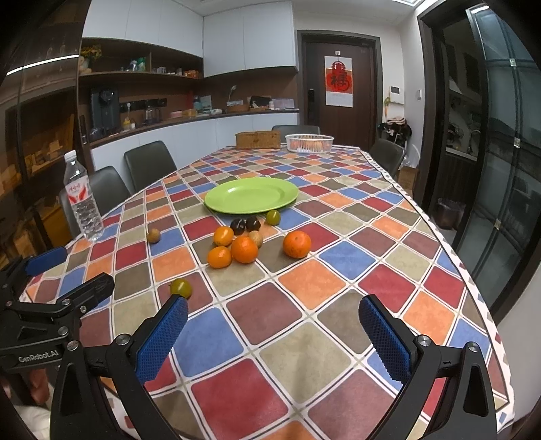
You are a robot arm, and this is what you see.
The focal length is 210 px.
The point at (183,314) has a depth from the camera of 10 centimetres.
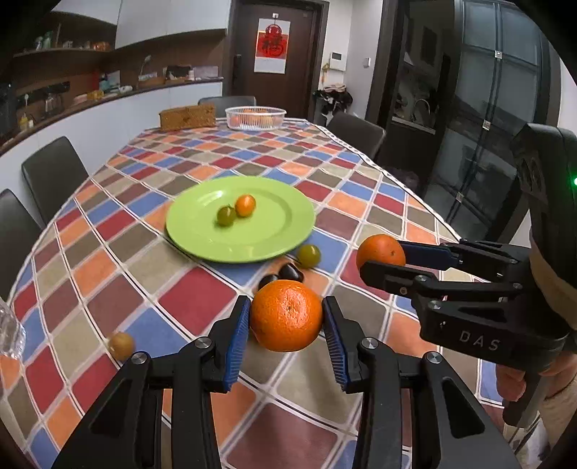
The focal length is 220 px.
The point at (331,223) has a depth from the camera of 35 centimetres.
